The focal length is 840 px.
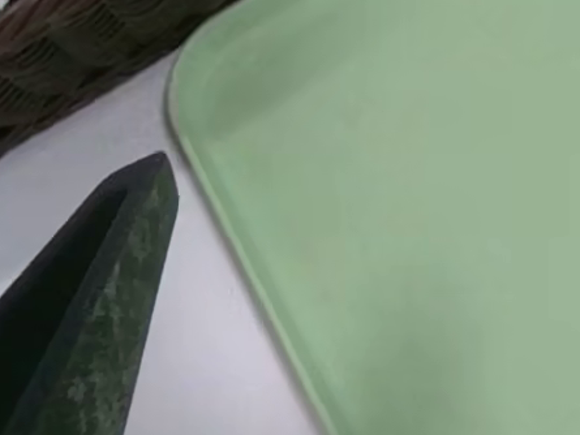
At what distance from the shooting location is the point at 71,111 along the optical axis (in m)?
0.36

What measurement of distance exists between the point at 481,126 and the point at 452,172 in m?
0.02

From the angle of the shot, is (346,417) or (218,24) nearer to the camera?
(346,417)

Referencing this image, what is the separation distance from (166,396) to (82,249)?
0.21 meters

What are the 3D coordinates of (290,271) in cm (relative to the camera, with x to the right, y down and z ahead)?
(0.1, 1.9, 30.6)

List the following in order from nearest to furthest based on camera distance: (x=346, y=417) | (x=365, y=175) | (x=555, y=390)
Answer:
(x=555, y=390), (x=346, y=417), (x=365, y=175)

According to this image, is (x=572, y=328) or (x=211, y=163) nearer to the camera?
(x=572, y=328)

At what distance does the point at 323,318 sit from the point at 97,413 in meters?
0.20

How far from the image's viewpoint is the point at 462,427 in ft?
0.89

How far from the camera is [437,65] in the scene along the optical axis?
1.026ft

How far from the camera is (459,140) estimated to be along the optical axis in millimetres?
301

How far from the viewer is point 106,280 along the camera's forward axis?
9.8 centimetres

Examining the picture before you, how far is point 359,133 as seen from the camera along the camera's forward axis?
314mm

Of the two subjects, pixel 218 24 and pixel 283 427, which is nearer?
pixel 283 427

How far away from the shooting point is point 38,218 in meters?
0.35

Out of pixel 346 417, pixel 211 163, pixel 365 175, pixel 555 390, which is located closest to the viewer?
pixel 555 390

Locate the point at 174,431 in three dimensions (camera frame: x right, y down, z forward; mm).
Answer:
(-39, 75, 304)

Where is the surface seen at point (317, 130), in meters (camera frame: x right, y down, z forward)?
(0.011, -0.033, 0.320)

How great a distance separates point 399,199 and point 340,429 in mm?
82

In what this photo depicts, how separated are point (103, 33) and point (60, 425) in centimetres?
23.6

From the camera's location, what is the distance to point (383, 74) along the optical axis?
31.9 cm

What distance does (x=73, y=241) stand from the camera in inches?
4.11

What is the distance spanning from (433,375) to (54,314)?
0.20 m
